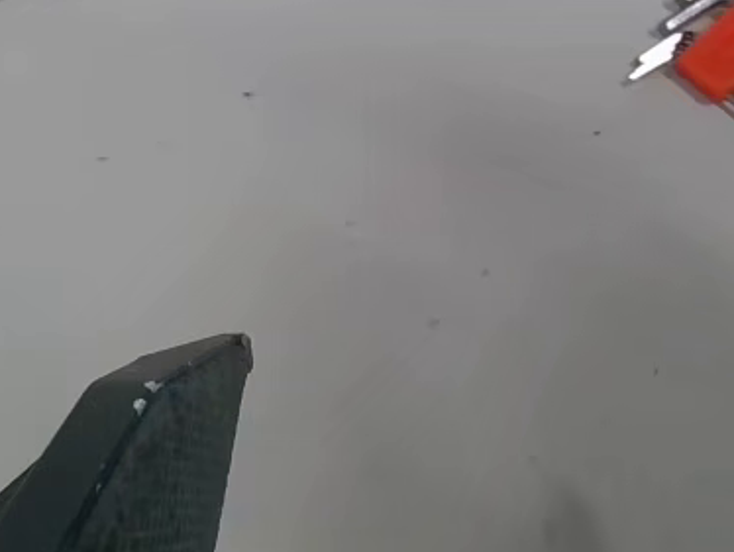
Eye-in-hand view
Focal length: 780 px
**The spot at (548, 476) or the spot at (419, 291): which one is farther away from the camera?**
The spot at (419, 291).

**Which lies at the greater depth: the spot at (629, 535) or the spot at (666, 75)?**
The spot at (666, 75).

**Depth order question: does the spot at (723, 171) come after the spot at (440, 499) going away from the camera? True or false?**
True.

